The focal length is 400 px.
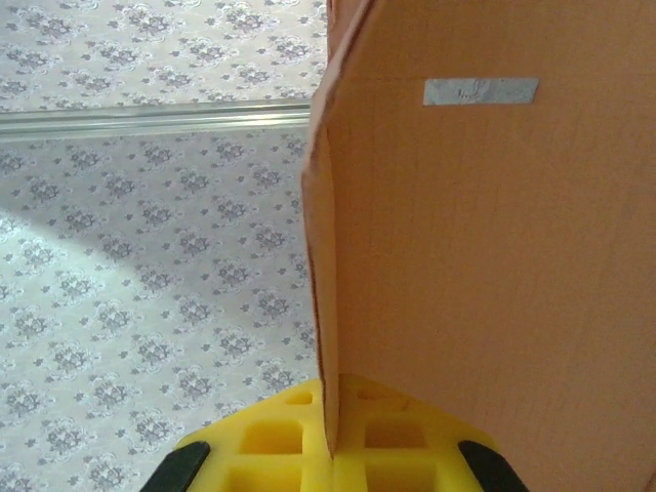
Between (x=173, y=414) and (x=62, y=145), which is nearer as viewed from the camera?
(x=173, y=414)

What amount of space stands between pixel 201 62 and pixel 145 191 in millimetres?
244

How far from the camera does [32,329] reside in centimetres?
63.6

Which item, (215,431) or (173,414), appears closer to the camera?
(215,431)

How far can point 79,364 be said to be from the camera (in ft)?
2.05

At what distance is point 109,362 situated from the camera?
0.63 meters

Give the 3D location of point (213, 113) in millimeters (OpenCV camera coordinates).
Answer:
(-212, -244, 731)

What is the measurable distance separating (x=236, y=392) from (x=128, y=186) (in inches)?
15.96

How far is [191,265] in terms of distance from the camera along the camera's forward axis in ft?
2.22

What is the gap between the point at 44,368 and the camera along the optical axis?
621mm

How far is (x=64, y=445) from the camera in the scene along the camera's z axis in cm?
59.4

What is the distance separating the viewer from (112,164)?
71.7 centimetres

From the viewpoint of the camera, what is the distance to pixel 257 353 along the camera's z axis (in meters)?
0.64

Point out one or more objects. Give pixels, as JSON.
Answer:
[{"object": "small silver label", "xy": [480, 91]}]

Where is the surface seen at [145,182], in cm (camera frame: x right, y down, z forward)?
(-32.9, -11.3, 71.1)

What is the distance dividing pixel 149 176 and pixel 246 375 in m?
0.39

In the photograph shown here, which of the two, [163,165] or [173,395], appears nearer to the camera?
[173,395]

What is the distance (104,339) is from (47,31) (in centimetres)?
45.4
